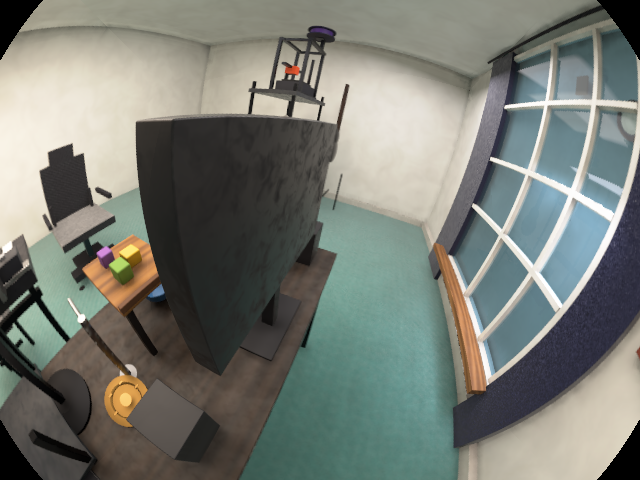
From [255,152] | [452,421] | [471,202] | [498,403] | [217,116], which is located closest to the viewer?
[217,116]

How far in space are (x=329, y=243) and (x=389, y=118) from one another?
215.7 centimetres

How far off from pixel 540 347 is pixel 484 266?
2.867 ft

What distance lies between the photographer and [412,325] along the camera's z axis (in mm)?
1648

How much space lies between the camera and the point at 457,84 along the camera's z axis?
2309 mm

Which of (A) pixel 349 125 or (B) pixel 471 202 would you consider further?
(A) pixel 349 125

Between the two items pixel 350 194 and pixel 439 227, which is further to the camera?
pixel 350 194

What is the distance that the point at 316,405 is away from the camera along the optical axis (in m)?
1.002

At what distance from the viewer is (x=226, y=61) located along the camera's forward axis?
2.970m

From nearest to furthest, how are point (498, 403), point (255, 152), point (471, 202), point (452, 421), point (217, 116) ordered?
point (217, 116) < point (255, 152) < point (498, 403) < point (452, 421) < point (471, 202)

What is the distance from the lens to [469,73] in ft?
6.680

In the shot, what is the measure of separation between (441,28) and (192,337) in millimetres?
2878

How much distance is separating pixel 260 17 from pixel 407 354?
13.357ft

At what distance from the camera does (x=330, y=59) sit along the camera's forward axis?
8.729 ft

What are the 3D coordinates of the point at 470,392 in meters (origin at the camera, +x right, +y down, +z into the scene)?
(0.853, 0.864, 0.833)

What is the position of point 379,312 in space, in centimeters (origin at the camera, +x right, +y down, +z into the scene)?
(49.6, 60.4, 172.9)

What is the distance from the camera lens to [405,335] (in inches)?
60.96

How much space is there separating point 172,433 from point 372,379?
4.246 feet

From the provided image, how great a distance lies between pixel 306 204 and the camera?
0.519 metres

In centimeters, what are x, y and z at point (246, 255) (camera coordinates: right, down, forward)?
(-9.9, 2.1, 28.5)

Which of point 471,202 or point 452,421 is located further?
point 471,202

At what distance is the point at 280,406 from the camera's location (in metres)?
0.959

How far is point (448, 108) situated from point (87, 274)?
12.999 feet
